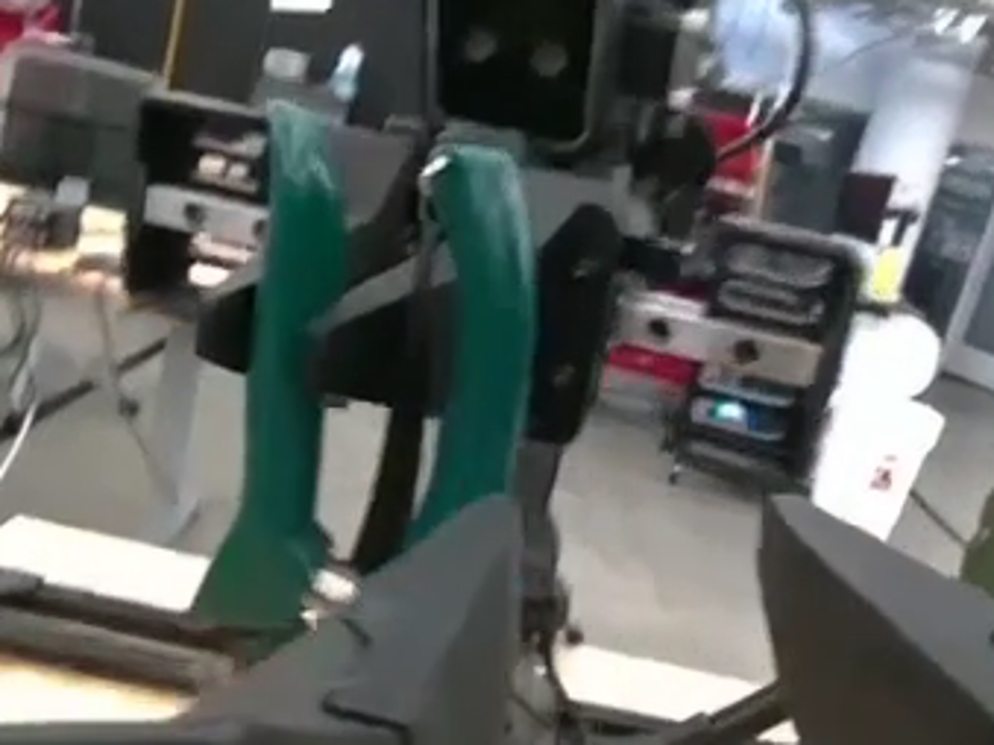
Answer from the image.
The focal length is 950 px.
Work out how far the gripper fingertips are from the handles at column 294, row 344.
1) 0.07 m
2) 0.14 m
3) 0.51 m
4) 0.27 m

1)

